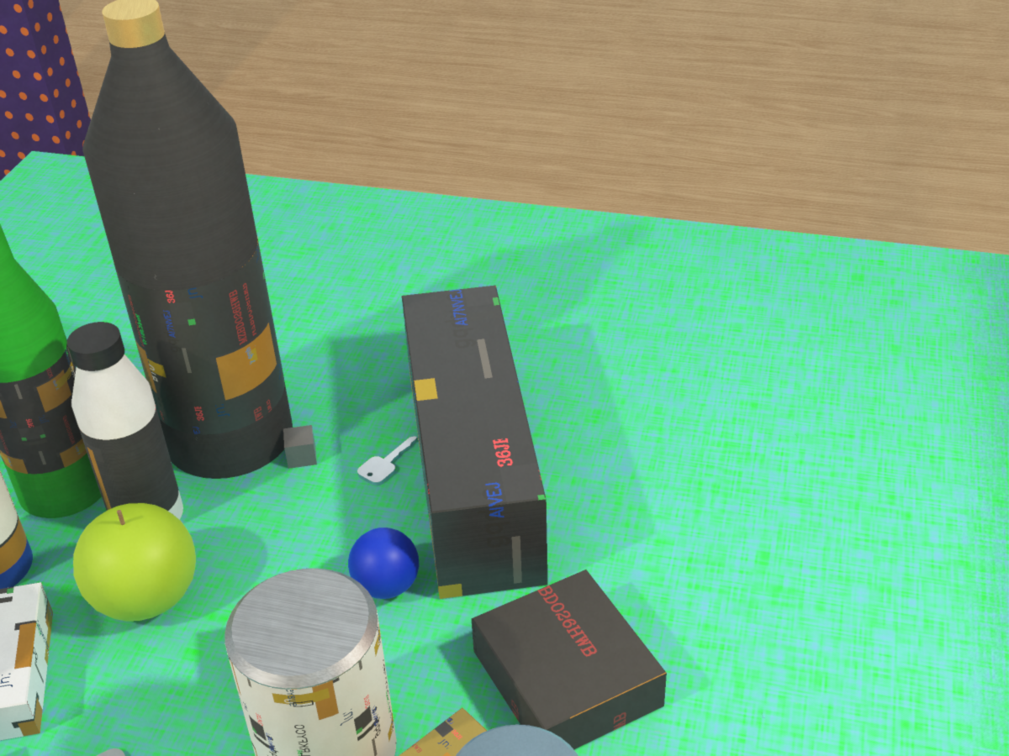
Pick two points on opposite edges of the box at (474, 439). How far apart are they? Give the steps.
True size: about 6.6 cm
Edges: (420, 447), (530, 432)
Apparent size = sqrt((530 - 420)^2 + (447 - 432)^2) = 111 px
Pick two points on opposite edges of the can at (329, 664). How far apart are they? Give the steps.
True size: about 7.2 cm
Edges: (234, 679), (383, 656)
Apparent size = sqrt((383 - 234)^2 + (679 - 656)^2) = 151 px
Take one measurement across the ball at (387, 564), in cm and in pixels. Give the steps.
True size: about 4.1 cm
Edges: (359, 537), (410, 586)
Apparent size = sqrt((410 - 359)^2 + (586 - 537)^2) = 71 px
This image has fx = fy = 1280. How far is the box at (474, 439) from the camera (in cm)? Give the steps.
Distance = focal length * true size / apparent size = 1280 * 6.6 / 111 = 76.1 cm
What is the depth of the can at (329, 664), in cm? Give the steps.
Distance = focal length * true size / apparent size = 1280 * 7.2 / 151 = 61.0 cm
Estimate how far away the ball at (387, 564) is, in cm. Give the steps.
Distance = focal length * true size / apparent size = 1280 * 4.1 / 71 = 73.9 cm
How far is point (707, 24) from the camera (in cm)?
286.9
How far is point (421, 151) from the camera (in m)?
2.476
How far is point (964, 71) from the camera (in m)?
2.652
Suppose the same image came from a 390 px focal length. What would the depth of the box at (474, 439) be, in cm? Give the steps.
Distance = focal length * true size / apparent size = 390 * 6.6 / 111 = 23.2 cm
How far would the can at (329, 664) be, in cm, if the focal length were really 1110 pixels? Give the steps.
Distance = focal length * true size / apparent size = 1110 * 7.2 / 151 = 52.9 cm
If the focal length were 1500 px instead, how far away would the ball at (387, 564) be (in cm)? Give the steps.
Distance = focal length * true size / apparent size = 1500 * 4.1 / 71 = 86.6 cm
